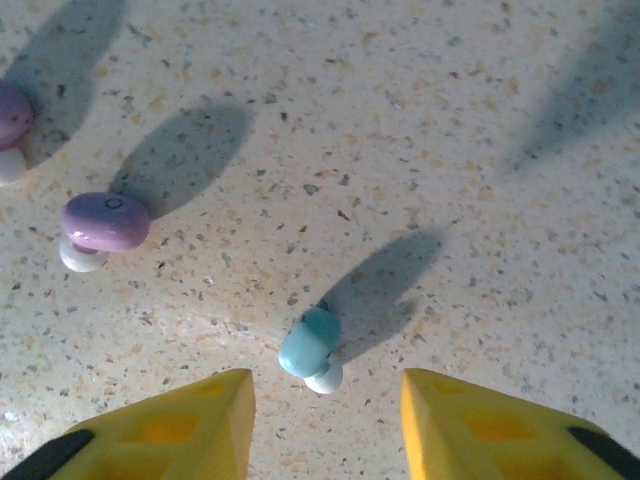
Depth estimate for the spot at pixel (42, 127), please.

approximately 0.106m

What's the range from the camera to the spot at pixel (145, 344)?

approximately 0.123m

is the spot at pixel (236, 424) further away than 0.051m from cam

yes

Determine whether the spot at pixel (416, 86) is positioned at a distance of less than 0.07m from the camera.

no

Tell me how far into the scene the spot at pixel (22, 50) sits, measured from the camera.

approximately 0.101m

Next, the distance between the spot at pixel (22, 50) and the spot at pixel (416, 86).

approximately 0.104m

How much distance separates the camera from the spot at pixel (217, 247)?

approximately 0.116m

